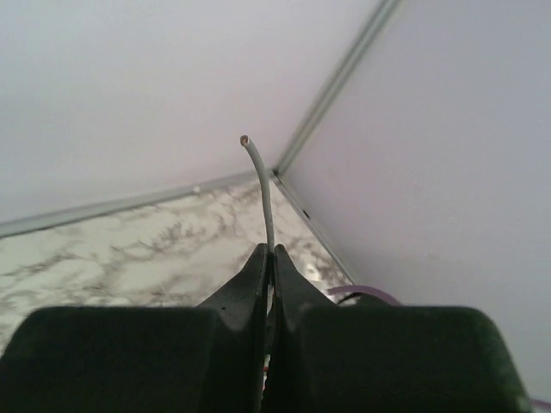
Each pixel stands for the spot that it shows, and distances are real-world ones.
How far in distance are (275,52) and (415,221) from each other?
47.7 centimetres

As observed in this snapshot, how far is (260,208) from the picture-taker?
866mm

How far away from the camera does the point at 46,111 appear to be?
0.477m

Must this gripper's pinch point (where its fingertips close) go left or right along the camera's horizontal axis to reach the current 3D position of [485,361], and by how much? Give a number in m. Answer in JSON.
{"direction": "right", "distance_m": 0.025}

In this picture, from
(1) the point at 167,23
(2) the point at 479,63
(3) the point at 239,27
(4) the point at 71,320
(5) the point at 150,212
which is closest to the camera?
(4) the point at 71,320

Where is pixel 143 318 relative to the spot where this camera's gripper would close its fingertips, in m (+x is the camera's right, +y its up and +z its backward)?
(-0.007, 0.007, 0.117)

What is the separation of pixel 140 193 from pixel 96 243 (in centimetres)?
15.8

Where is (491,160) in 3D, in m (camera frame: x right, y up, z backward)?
(0.407, 0.089, -0.629)

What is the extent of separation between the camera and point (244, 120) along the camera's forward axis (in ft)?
2.515

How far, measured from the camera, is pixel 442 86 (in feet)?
2.163

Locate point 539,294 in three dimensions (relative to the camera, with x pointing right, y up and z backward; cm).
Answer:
(49.4, -16.3, -62.4)

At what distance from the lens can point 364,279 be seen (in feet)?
2.991

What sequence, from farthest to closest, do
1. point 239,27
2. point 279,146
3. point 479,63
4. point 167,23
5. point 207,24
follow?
point 279,146, point 479,63, point 239,27, point 207,24, point 167,23

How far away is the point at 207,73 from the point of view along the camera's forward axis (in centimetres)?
59.6

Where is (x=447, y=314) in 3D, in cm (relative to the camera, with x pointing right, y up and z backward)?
(1.7, -1.1, -3.4)

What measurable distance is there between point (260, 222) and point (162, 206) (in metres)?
0.236

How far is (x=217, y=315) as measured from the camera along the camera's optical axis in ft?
0.121

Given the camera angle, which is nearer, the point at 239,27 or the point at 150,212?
the point at 239,27

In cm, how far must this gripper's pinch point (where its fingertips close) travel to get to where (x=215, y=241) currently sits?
60.7

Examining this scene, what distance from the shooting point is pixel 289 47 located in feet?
2.178

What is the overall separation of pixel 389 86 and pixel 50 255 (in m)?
0.743

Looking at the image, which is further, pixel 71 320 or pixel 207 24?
pixel 207 24

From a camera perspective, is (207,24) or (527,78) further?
(527,78)

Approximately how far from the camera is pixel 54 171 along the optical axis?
1.859ft

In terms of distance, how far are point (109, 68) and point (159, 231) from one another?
32.8cm

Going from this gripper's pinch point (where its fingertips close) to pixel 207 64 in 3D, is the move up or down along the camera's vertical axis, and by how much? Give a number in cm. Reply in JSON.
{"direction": "up", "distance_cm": 26.5}

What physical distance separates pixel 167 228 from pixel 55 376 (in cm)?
70.9
